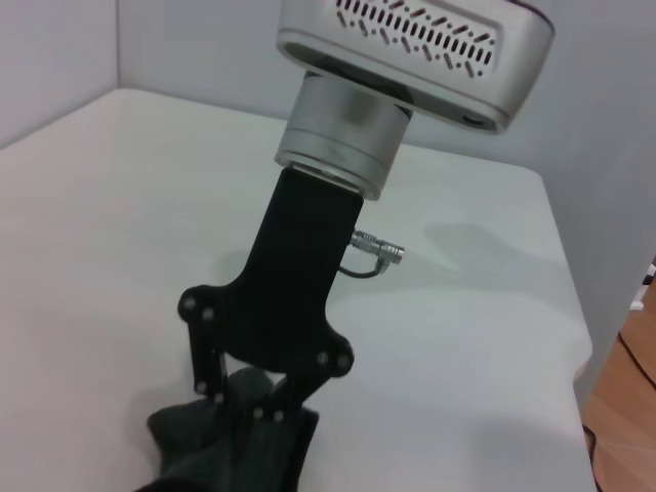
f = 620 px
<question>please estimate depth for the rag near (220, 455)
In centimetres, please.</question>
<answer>Looks like 32 cm.</answer>
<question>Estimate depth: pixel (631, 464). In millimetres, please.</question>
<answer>1545 mm or so.</answer>
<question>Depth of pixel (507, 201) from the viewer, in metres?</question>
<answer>Pixel (507, 201) sits about 0.75 m away.</answer>
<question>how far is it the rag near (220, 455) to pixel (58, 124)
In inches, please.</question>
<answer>About 22 in, straight-line.</answer>
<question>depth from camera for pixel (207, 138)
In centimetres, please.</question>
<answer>Depth: 78 cm.</answer>
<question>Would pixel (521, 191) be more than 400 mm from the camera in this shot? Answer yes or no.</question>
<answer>Yes.</answer>
